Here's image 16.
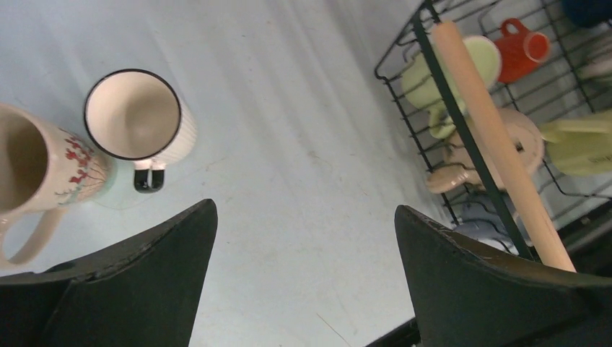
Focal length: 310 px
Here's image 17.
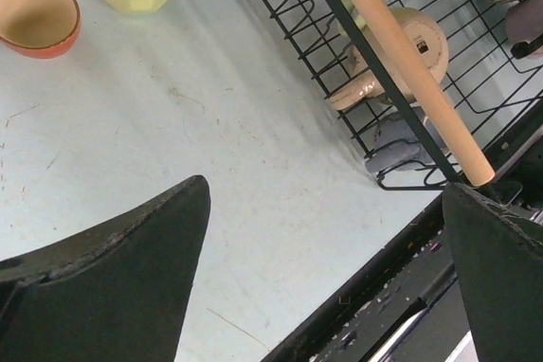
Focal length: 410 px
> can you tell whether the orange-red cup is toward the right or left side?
left
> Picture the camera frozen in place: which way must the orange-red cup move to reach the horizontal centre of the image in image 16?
left
